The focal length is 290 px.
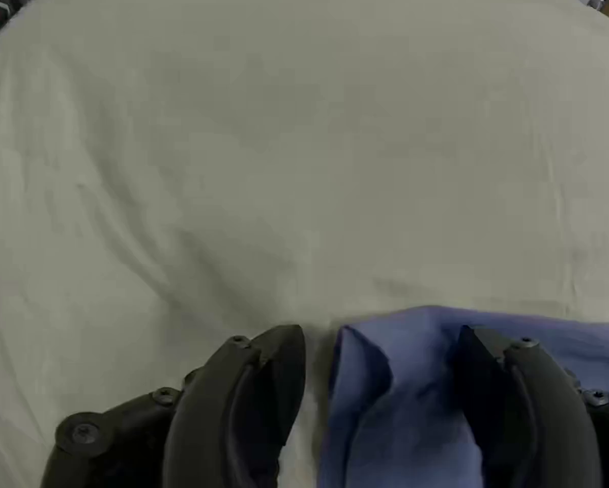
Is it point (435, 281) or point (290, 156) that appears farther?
point (290, 156)

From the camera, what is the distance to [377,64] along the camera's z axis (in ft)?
0.518

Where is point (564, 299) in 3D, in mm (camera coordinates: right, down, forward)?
(125, 34, 102)

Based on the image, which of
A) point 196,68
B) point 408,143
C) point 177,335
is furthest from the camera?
point 196,68

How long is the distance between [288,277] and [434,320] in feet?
0.199

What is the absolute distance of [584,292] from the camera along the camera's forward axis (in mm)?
101

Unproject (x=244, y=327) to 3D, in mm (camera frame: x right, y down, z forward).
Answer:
(-24, 33, 112)

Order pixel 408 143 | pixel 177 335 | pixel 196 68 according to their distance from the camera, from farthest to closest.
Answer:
pixel 196 68 → pixel 408 143 → pixel 177 335

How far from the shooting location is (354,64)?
0.520 feet

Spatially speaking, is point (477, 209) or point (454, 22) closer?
point (477, 209)

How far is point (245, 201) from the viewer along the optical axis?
12.9 centimetres

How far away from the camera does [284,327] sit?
0.107 m

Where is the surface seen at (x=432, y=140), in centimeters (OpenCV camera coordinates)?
(6.7, -5.4, 13.6)

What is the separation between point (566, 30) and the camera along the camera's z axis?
0.201m

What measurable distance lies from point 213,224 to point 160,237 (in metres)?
0.027

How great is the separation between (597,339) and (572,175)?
105mm

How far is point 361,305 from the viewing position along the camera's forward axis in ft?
0.368

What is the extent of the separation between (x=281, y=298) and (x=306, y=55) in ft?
0.493

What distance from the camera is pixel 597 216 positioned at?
113 millimetres

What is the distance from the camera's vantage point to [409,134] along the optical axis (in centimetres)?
13.8

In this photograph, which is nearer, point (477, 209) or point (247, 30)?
point (477, 209)

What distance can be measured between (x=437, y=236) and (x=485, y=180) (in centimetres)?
4.6

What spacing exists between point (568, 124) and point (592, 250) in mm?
107
